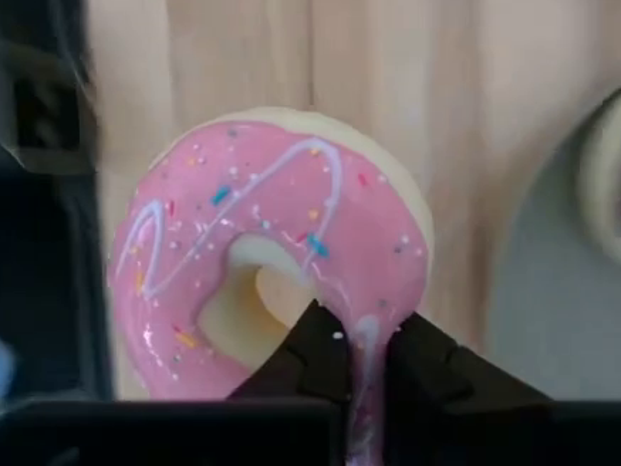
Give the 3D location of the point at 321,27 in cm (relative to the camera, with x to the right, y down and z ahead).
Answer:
(0.5, -8.5, 19.0)

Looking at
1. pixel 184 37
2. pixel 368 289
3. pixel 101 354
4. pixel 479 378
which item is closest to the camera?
pixel 479 378

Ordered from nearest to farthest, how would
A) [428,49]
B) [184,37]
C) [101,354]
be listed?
[428,49], [184,37], [101,354]

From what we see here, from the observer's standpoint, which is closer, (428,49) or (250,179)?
(250,179)

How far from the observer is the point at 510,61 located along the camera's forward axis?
17.4cm

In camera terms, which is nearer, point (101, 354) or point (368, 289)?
point (368, 289)

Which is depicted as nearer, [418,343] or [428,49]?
[418,343]

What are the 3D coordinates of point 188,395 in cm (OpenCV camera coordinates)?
(-2.7, 3.6, 10.2)

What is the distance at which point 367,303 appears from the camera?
8.5cm

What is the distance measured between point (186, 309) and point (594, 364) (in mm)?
154

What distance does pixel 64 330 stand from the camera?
0.786 feet

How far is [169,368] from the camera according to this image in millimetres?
102

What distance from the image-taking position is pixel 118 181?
0.221 m

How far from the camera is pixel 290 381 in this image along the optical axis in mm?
64

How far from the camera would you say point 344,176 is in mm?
87

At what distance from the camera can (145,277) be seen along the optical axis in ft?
0.334

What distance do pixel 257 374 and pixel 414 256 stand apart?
0.124 feet

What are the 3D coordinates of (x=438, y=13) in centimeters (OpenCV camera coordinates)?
(5.0, -8.6, 17.9)

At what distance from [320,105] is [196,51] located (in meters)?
0.062

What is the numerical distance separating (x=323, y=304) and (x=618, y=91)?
15.0cm

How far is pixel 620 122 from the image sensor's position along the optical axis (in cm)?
13.8

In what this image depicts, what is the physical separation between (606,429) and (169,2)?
224 millimetres
